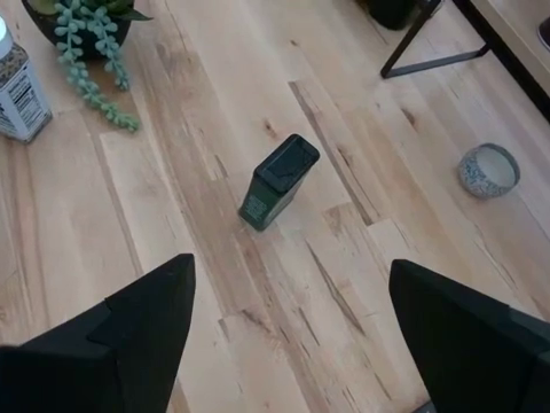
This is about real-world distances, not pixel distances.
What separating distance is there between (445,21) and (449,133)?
0.733 ft

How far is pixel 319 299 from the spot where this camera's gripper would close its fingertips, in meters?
0.24

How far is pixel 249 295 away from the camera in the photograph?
32.8cm

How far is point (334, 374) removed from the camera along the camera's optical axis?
0.32 meters

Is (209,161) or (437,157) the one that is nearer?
(209,161)

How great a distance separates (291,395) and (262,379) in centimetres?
2.7

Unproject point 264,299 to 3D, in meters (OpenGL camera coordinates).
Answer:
(-0.010, -0.083, -0.329)

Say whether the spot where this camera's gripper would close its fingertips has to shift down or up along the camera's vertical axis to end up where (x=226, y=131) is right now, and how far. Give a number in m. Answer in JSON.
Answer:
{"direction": "up", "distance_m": 0.099}

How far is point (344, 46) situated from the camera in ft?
1.64

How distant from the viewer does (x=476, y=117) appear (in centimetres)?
50.4

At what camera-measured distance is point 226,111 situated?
0.41 meters

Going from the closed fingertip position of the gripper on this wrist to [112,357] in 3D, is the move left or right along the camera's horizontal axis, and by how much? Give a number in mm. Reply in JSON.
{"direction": "left", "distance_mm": 31}

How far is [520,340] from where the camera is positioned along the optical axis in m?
0.06

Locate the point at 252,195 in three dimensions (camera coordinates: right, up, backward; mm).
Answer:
(-19, 9, -312)

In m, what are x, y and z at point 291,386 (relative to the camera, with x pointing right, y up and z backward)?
(0.013, -0.148, -0.305)

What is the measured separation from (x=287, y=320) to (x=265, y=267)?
50 mm

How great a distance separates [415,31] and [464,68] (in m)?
0.16

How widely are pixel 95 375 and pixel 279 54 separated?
1.521 ft

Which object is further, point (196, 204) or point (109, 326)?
point (196, 204)

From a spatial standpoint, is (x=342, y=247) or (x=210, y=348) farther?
(x=342, y=247)

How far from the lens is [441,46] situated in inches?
21.72

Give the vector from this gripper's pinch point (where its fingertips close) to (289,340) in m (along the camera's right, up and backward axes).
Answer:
(0.006, -0.096, -0.211)

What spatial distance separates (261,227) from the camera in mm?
346

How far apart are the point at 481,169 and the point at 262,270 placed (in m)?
0.27

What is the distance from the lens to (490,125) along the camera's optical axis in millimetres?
504

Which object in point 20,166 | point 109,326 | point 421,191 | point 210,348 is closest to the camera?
point 109,326

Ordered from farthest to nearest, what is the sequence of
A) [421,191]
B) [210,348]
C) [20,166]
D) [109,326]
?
1. [421,191]
2. [20,166]
3. [210,348]
4. [109,326]
